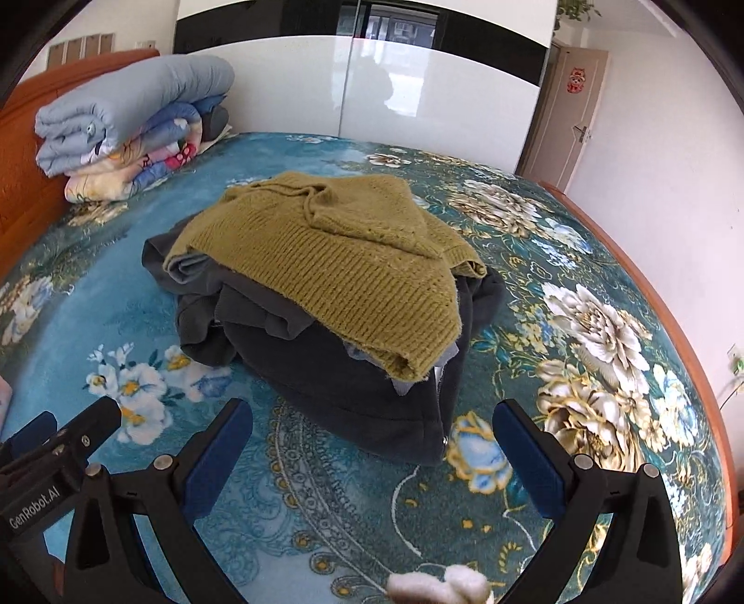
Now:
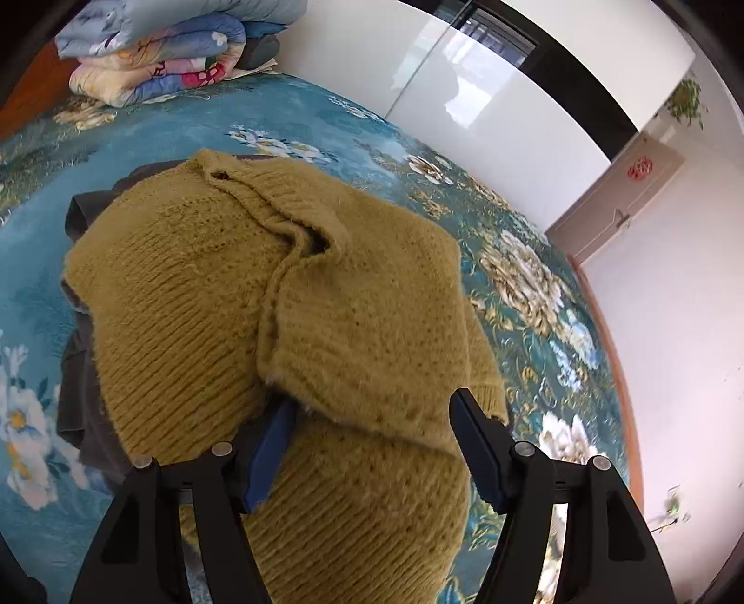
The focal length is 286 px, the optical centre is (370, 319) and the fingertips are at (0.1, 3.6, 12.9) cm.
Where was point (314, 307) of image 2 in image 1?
[328, 206]
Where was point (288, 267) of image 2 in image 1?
[310, 199]
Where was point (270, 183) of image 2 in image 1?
[285, 180]
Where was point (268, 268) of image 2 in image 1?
[300, 202]
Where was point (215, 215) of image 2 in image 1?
[266, 196]
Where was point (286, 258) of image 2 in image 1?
[307, 197]
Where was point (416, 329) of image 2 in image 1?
[384, 211]
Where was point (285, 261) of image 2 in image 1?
[307, 198]
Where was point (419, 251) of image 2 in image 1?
[380, 189]
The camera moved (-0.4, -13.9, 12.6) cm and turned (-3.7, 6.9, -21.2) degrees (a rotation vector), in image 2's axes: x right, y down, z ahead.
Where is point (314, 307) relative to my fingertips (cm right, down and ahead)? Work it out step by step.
Same point in image 1: (328, 206)
Lens distortion: too large to triangulate
Depth ≈ 13.6 cm
Right of the camera = (x - centre x) × depth / focal length = (314 - 370) × 13.6 / 286 = -2.7 cm
Down from the camera = (y - centre y) × depth / focal length = (307 - 319) × 13.6 / 286 = -0.6 cm
From the fingertips = (right, down, depth) - fingertips = (-2.7, -0.6, 13.6) - (0.1, 3.6, 12.9) = (-2.8, -4.2, 0.7) cm
Between the fingers? no
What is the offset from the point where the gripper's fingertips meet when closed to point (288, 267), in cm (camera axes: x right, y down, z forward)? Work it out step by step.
Same point in image 1: (310, 199)
Lens distortion: too large to triangulate
Depth ≈ 14.3 cm
Right of the camera ≈ -4.3 cm
Down from the camera ≈ -2.7 cm
From the fingertips = (right, down, depth) - fingertips = (-4.3, -2.7, 14.3) - (0.1, 3.6, 12.9) = (-4.4, -6.3, 1.4) cm
Between the fingers? no
